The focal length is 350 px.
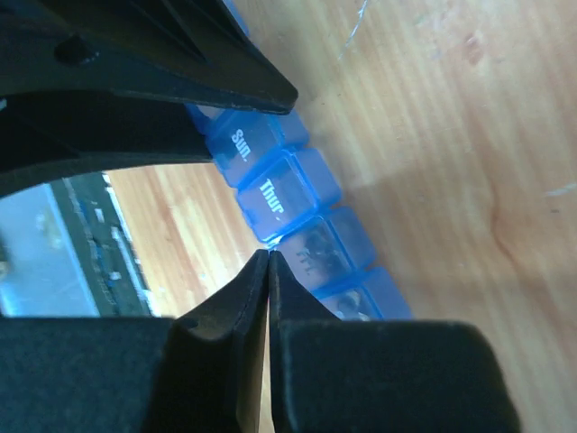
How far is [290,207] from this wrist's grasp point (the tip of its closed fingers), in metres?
0.025

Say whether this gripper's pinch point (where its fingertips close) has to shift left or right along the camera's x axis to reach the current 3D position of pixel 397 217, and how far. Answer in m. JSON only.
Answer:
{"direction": "right", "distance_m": 0.050}

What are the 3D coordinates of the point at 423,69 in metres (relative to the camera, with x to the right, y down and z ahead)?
(0.047, -0.050, 0.120)

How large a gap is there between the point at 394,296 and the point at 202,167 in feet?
0.417

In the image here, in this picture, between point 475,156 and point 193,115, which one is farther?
point 193,115

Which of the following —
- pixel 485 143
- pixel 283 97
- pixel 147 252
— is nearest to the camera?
pixel 485 143

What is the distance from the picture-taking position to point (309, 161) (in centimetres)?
14.0

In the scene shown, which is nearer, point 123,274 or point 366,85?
point 366,85

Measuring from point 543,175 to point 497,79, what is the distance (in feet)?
0.107

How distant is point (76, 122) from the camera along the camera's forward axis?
128 mm

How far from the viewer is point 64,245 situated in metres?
0.365

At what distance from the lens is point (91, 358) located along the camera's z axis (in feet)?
0.104

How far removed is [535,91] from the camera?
10.3 centimetres

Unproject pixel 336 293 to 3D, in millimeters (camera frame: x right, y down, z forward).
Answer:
(20, 31, 138)

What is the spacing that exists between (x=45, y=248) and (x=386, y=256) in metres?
0.416

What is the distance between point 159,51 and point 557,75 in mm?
115

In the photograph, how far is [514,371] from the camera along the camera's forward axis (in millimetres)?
124

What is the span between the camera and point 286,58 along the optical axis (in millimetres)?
152

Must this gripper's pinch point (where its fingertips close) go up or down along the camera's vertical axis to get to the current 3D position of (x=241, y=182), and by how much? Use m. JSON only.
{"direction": "up", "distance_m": 0.033}

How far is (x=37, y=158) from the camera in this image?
116 mm

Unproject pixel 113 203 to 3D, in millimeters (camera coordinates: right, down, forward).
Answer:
(-140, -9, 283)

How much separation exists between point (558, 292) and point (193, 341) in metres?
0.121

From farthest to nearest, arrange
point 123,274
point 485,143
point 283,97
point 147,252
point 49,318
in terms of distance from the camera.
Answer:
point 123,274 → point 147,252 → point 283,97 → point 485,143 → point 49,318

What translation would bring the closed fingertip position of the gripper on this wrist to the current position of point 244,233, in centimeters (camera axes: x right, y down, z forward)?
(-1.6, -0.9, 4.5)

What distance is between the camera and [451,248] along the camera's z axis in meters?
0.128

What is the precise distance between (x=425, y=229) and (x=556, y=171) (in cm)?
4.4
